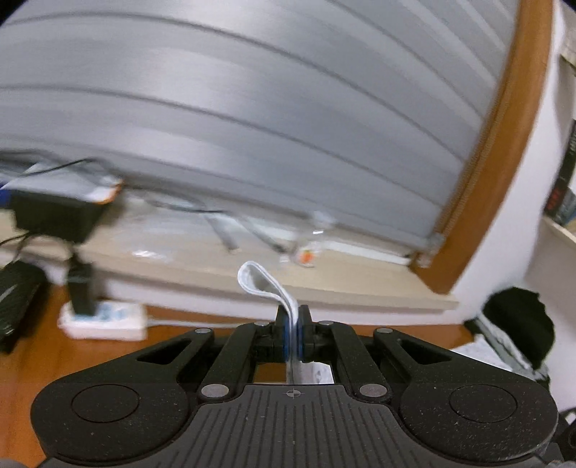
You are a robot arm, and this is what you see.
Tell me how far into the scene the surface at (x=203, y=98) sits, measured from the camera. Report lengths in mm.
310 millimetres.
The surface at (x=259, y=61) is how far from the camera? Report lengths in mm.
303 millimetres.
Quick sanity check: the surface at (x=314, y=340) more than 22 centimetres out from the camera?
No.
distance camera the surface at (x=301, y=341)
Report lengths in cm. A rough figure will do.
10 centimetres.
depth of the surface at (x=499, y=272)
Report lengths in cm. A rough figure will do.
66 centimetres.
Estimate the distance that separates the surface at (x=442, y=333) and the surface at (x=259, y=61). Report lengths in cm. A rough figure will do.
76 centimetres.
